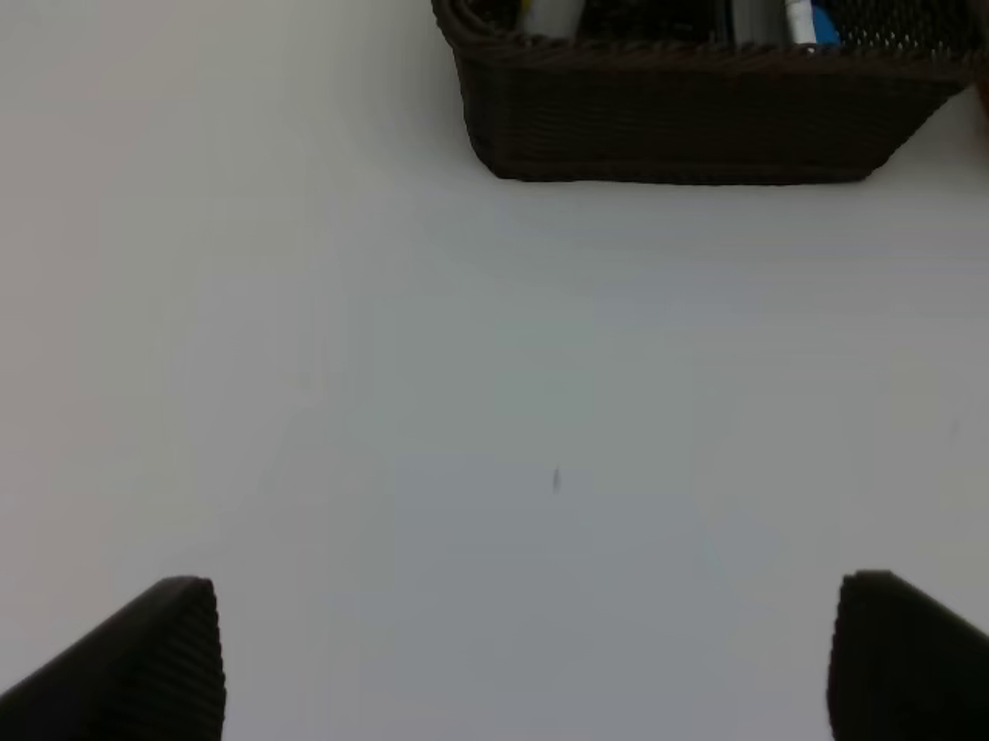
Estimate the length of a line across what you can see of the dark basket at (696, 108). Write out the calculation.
True span ≈ 24.6 cm
Opposite edges: (462, 92), (955, 92)
Apparent span = 955 − 462 = 493 px
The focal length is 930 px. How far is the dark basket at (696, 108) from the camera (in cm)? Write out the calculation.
Depth = focal length × true span / apparent span = 930 × 24.6 / 493 = 46.4 cm
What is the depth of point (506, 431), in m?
0.43
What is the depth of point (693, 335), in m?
0.48
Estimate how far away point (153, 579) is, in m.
0.36
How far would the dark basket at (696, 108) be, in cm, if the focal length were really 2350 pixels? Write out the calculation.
Depth = focal length × true span / apparent span = 2350 × 24.6 / 493 = 117.3 cm
